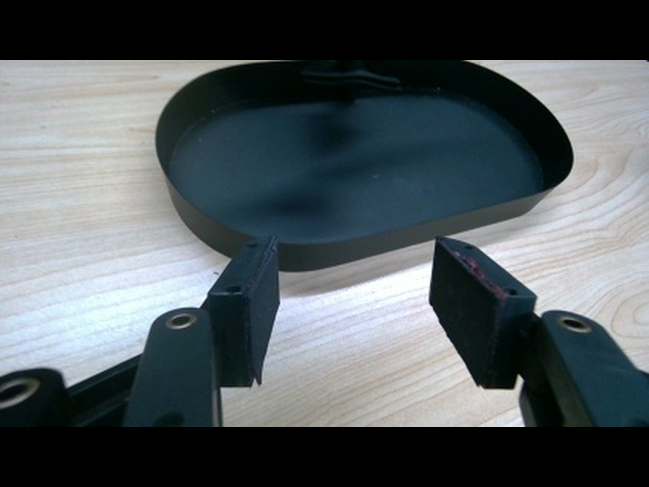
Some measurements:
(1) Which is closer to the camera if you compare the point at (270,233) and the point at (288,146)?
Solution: Looks like the point at (270,233).
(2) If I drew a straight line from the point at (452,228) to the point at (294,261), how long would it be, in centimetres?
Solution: It's about 10.5 cm.
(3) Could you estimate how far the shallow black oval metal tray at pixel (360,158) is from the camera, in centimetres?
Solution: That's 24.1 cm.
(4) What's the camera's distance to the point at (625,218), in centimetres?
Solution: Close to 26.5 cm.
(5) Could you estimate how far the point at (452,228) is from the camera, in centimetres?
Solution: It's 21.0 cm away.
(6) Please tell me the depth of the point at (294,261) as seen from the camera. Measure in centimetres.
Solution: Somewhere near 17.4 cm.
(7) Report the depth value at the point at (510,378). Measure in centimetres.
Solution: I'd estimate 7.4 cm.
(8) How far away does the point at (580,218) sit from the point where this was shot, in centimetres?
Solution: 25.5 cm or so.
